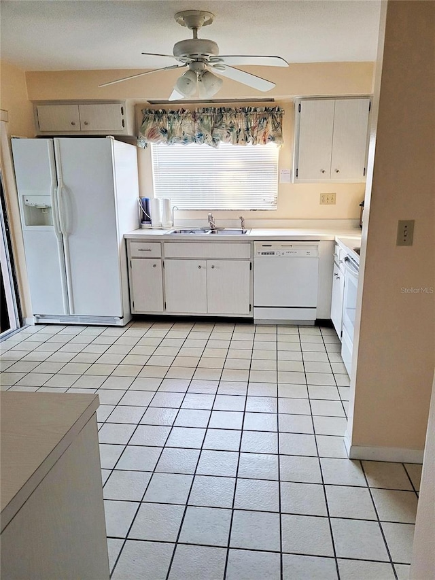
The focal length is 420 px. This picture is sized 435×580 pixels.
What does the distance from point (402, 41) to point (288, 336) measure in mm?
2590

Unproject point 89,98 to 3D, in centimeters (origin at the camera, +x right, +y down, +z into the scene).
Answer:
(-120, -180, 392)

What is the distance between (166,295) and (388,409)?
2578mm

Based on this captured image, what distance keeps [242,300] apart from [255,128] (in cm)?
174

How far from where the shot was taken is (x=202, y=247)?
405 cm

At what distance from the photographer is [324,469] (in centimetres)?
206

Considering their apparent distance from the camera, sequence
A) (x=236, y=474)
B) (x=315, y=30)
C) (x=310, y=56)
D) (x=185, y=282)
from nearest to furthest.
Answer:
(x=236, y=474)
(x=315, y=30)
(x=310, y=56)
(x=185, y=282)

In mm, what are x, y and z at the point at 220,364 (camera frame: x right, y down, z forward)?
(24, 585, 3266)

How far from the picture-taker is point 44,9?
2521mm

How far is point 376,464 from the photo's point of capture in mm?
2109

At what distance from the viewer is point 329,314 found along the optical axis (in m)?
4.04

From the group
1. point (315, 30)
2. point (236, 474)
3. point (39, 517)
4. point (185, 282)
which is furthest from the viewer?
point (185, 282)

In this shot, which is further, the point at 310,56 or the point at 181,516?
the point at 310,56

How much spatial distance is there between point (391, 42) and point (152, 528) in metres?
2.23

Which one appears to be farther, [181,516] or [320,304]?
[320,304]

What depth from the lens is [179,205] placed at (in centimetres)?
459

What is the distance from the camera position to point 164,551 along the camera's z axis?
5.30 ft

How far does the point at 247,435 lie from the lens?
235 cm

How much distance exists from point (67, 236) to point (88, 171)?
64 centimetres

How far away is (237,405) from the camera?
266 cm

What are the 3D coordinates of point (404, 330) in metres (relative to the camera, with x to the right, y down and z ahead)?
(0.89, 0.19, 1.98)

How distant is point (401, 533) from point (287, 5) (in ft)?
9.19

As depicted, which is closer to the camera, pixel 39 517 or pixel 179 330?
pixel 39 517
